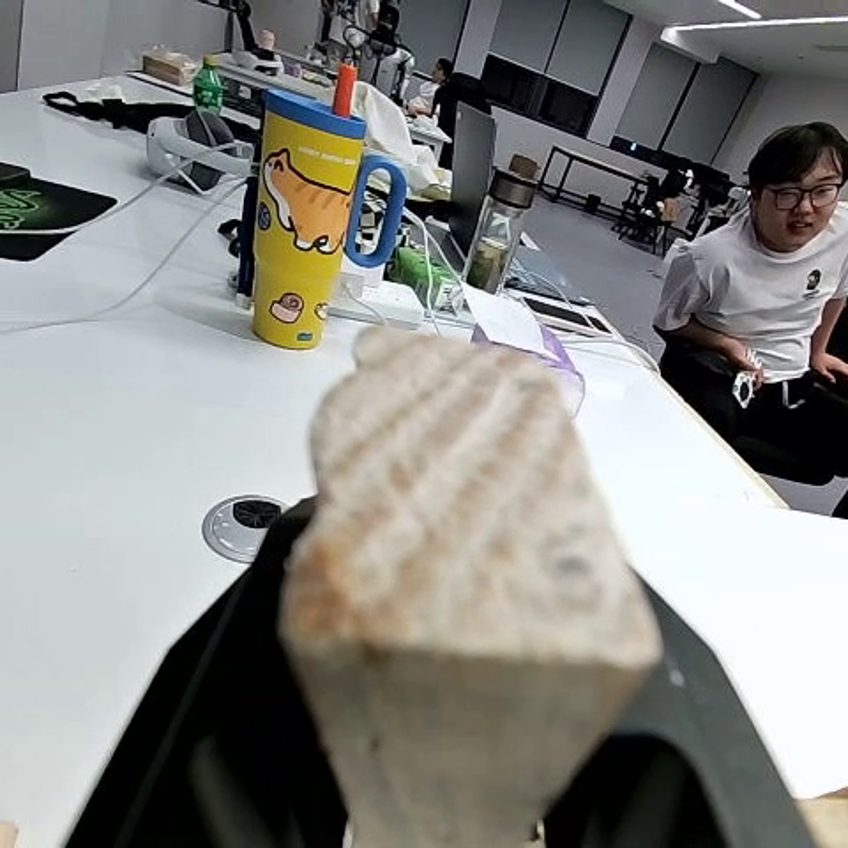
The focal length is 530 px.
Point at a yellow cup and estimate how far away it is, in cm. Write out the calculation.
Location: (315, 168)
Opposite edges: (319, 342), (338, 117)
Apparent span = sqrt((338 - 319)**2 + (342 - 117)**2) = 226 px
True span ~ 19.6 cm
Distance = focal length * true span / apparent span = 530 * 19.6 / 226 = 46.0 cm
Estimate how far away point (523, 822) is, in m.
0.065
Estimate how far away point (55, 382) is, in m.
0.378
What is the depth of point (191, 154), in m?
0.804
